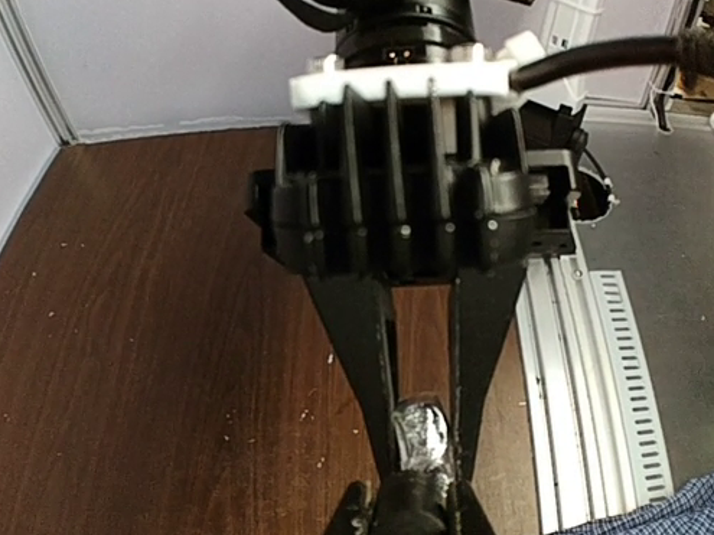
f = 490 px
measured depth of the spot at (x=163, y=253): 560 mm.
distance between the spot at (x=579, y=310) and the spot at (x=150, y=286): 473 mm.
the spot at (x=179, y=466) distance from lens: 406 mm.
